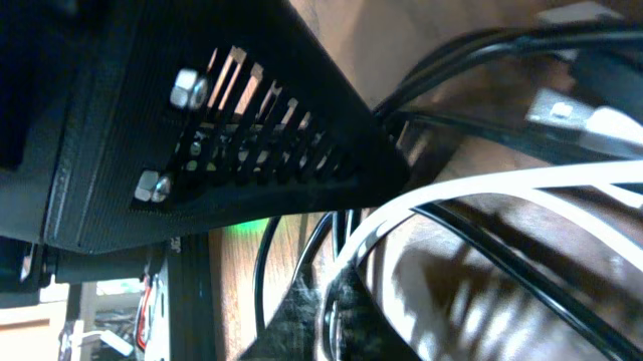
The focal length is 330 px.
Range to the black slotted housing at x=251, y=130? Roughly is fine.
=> 68 millimeters
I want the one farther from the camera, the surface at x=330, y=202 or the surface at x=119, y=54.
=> the surface at x=330, y=202
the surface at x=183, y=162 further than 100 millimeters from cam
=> no
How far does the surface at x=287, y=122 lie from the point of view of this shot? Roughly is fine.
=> 69 millimeters
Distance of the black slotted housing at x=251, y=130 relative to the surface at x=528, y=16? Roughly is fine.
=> 71 millimeters
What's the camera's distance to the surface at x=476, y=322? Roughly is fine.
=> 80 millimeters
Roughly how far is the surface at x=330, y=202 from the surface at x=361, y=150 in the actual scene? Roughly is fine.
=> 16 millimeters
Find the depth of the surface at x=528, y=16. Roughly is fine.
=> 77 millimeters
